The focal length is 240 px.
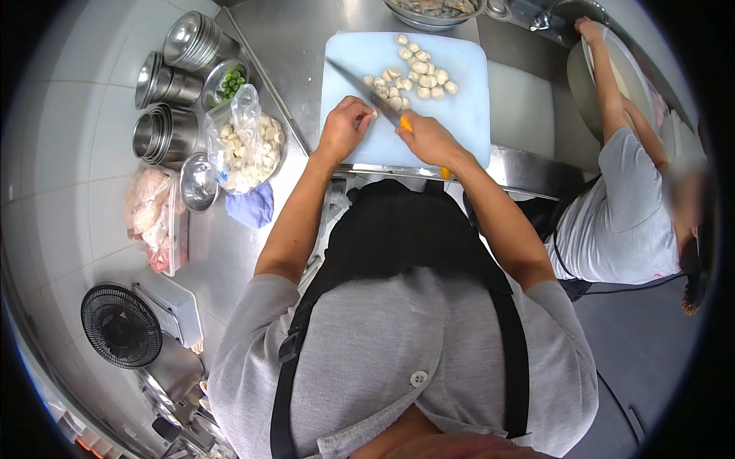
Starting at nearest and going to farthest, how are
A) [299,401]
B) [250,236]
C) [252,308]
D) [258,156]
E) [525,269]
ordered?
1. [299,401]
2. [252,308]
3. [525,269]
4. [258,156]
5. [250,236]

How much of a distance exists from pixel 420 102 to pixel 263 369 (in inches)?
21.14

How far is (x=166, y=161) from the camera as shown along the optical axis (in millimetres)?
571

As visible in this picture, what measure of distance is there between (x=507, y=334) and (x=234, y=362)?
24.6cm

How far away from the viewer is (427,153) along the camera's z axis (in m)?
0.352

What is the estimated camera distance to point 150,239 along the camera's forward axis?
51.3 centimetres

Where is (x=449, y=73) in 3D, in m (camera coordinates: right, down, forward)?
(0.212, -0.347, 0.419)

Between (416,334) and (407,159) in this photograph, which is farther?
(407,159)

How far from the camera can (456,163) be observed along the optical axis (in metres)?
0.333

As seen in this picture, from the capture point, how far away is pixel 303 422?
0.358ft

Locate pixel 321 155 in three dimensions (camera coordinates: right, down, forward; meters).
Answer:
(-0.065, -0.132, 0.420)

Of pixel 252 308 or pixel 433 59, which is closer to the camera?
pixel 252 308

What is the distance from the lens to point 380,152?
493 mm

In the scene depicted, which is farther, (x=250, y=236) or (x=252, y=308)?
(x=250, y=236)

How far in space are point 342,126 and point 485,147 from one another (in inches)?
12.66

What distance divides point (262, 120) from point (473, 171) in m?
0.458

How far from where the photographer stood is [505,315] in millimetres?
167

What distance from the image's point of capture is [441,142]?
33.9 centimetres

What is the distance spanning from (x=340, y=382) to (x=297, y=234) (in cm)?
29.9

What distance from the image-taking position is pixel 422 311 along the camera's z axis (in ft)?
0.578

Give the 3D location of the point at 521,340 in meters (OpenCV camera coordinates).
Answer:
(0.142, 0.098, 0.147)

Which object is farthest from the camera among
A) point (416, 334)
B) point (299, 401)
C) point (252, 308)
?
point (252, 308)

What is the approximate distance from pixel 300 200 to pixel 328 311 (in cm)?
26.4
